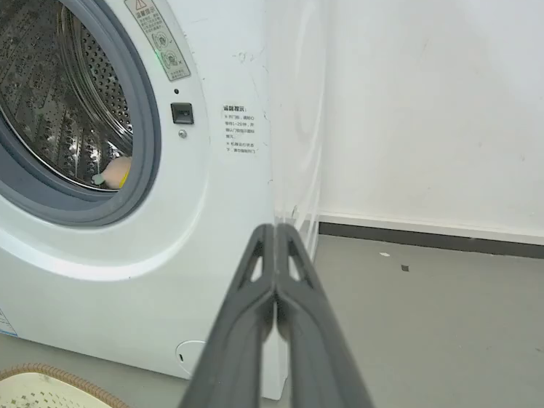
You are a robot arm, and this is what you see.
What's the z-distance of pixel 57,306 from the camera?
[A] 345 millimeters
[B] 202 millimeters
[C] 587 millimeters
[C] 587 millimeters
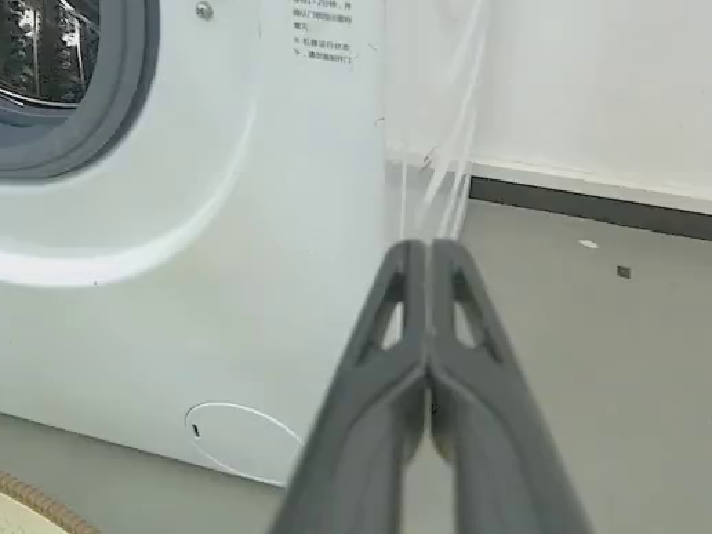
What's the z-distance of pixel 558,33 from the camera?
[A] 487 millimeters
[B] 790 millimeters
[B] 790 millimeters
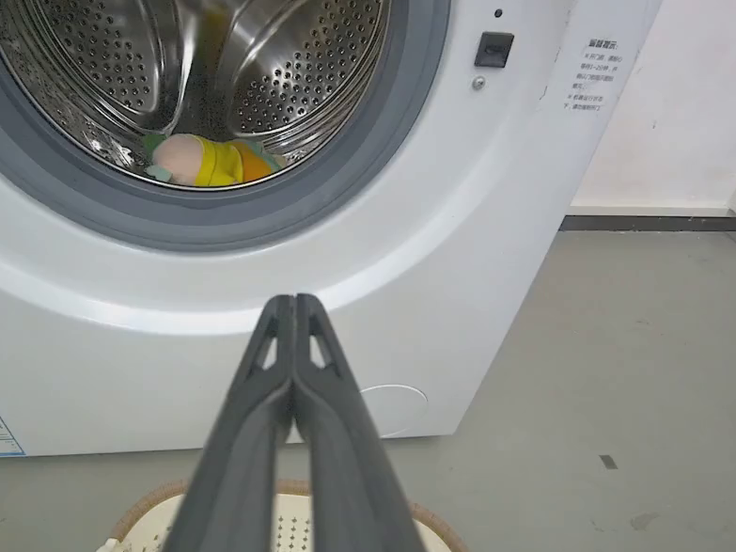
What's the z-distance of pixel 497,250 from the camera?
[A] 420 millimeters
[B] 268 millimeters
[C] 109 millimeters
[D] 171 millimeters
[A] 420 millimeters
